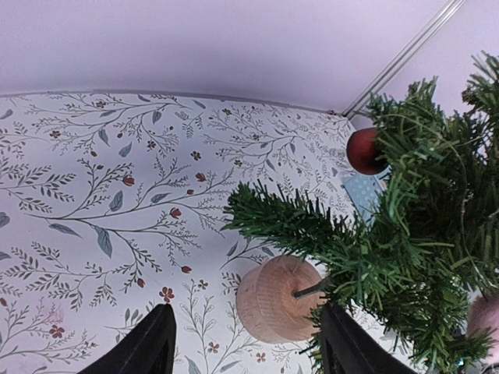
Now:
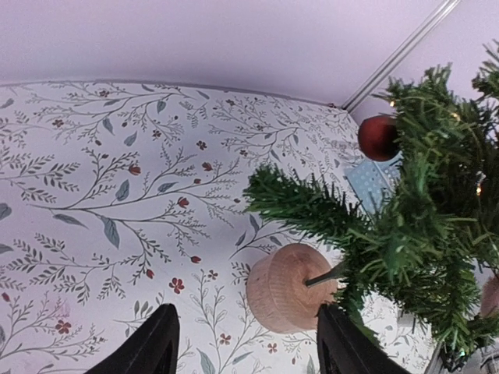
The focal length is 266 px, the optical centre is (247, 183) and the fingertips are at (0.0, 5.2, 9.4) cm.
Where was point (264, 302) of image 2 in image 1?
[252, 313]
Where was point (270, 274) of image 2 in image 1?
[258, 286]
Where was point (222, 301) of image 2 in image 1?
[211, 311]
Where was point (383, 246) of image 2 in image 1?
[353, 271]
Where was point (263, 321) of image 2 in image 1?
[252, 331]
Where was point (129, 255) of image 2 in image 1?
[121, 264]
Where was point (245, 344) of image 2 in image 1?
[234, 353]
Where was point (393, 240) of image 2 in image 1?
[359, 266]
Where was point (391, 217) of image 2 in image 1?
[359, 243]
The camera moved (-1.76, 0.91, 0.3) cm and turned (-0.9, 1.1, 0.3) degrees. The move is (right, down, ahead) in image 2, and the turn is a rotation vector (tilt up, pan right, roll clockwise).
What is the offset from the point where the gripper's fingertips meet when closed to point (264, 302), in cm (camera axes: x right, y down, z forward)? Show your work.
Same point in image 1: (252, 313)
Lens distortion: too large to triangulate
Depth ≈ 27.0 cm
Right of the camera ≈ 1.9 cm
Down from the camera ≈ 13.0 cm
From the fingertips = (right, down, depth) - fingertips = (1.9, 13.0, 27.0) - (0.0, 5.2, 9.4) = (1.9, 7.8, 17.6) cm
Would the fingertips close on that exact spot? no
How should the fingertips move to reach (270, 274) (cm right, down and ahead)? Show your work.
Same point in image 1: (258, 286)
Lens distortion: small
Corrected for the turn = (258, 286) rotated by (0.9, -1.1, -0.3) degrees = (253, 281)
Parallax in x = 253 - 270 = -17 px
Pixels from centre = 253 - 247 = 6 px
Depth = (focal length × move right - pixels from centre × move ahead) / parallax = (266 × (-1.76) - 6 × 0.3) / (-17) = (-468.16 - 1.8) / (-17) = -469.96 / (-17) = 27.6 cm
Right of the camera ≈ 2.5 cm
Down from the camera ≈ 9.9 cm
From the fingertips = (right, down, depth) - fingertips = (2.5, 9.9, 27.6) - (0.0, 5.2, 9.4) = (2.5, 4.7, 18.2) cm
Would the fingertips close on that exact spot? no
